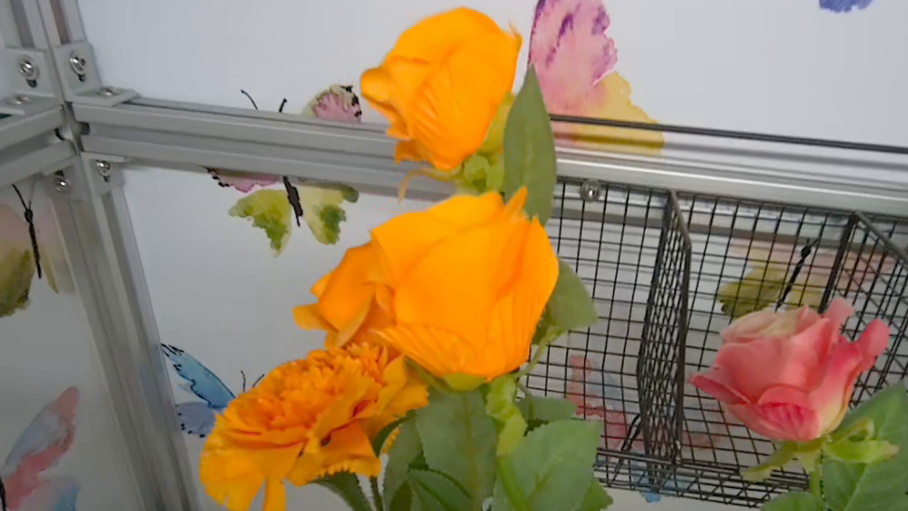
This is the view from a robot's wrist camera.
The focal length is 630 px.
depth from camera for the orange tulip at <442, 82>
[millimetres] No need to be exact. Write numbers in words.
Two hundred fifty-two millimetres
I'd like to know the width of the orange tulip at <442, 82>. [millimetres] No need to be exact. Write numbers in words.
Sixty-one millimetres
